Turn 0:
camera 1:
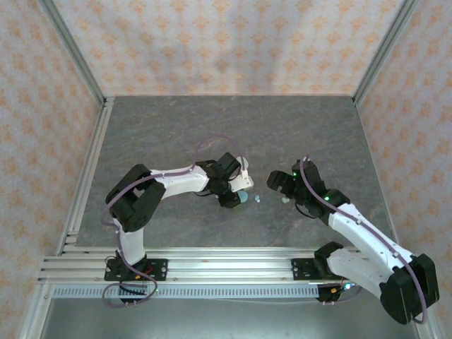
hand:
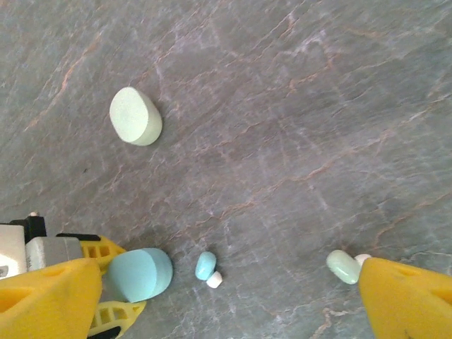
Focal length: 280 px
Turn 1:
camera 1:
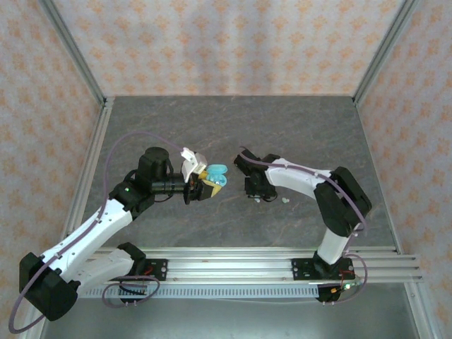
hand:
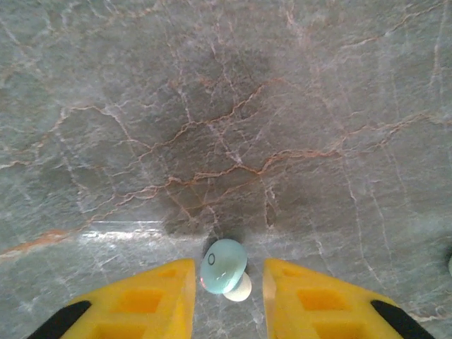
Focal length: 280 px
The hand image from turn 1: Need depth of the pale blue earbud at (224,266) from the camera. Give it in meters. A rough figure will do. 0.10 m
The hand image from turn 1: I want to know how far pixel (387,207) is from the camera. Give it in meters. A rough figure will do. 0.11 m
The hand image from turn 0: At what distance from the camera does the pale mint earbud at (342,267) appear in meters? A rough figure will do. 0.17 m
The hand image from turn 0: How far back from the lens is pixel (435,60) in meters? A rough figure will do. 0.17 m
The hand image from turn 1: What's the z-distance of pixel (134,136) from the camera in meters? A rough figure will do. 0.10 m
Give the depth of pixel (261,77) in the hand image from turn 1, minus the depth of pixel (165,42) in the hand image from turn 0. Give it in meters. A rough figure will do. -0.19 m
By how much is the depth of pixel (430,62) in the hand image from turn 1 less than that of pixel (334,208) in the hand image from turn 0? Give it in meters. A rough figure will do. 0.09 m
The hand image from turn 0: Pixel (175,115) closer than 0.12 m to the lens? no
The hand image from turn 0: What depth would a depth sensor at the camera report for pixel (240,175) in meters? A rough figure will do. 0.22 m
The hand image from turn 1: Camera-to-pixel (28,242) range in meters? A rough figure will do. 0.11 m
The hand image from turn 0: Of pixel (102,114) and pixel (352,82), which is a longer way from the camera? pixel (102,114)
